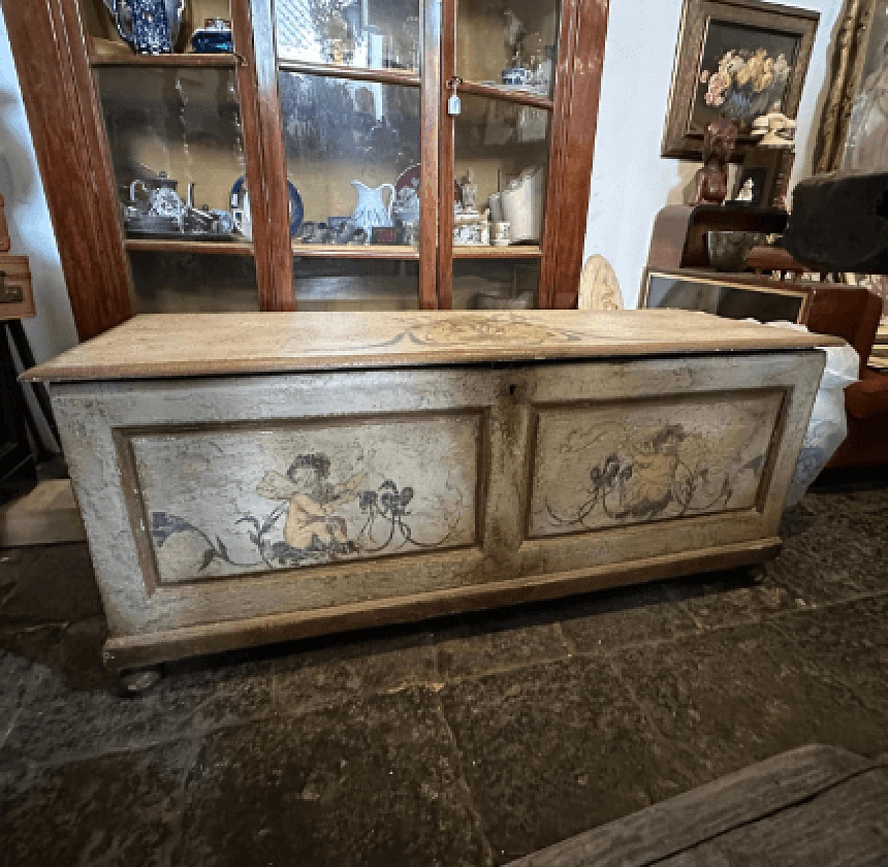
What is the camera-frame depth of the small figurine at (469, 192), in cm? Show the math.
Opposite edges: (469, 168), (471, 212)
Actual size parallel to the image plane ≈ 19.2 cm
Apparent size = √((471 - 469)² + (212 - 168)²) = 44 px
Focal length ≈ 520 px
Depth = focal length × actual size / apparent size = 520 × 19.2 / 44 = 226.9 cm
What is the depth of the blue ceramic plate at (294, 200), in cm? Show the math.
Opposite edges: (229, 205), (303, 205)
Actual size parallel to the image plane ≈ 29.5 cm
Apparent size = 303 - 229 = 74 px
Depth = focal length × actual size / apparent size = 520 × 29.5 / 74 = 207.3 cm
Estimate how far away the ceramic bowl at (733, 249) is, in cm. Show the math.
Opposite edges: (708, 242), (766, 242)
Actual size parallel to the image plane ≈ 25.2 cm
Apparent size = 766 - 708 = 58 px
Depth = focal length × actual size / apparent size = 520 × 25.2 / 58 = 225.9 cm
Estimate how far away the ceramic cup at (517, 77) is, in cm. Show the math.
Opposite edges: (501, 77), (529, 77)
Actual size parallel to the image plane ≈ 12.0 cm
Apparent size = 529 - 501 = 28 px
Depth = focal length × actual size / apparent size = 520 × 12.0 / 28 = 222.9 cm
